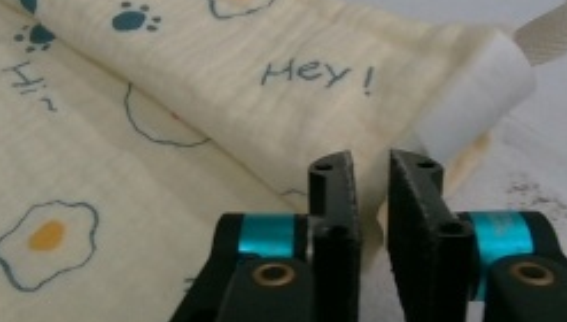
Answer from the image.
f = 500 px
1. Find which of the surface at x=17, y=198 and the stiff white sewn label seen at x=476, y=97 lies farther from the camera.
surface at x=17, y=198
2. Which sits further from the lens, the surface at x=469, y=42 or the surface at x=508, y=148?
surface at x=508, y=148
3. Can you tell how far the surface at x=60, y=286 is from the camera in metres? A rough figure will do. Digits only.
0.13
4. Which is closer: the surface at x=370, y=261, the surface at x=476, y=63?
surface at x=476, y=63
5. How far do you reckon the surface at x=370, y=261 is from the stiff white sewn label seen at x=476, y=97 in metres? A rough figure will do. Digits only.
0.05
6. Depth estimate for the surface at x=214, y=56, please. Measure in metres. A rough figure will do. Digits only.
0.14
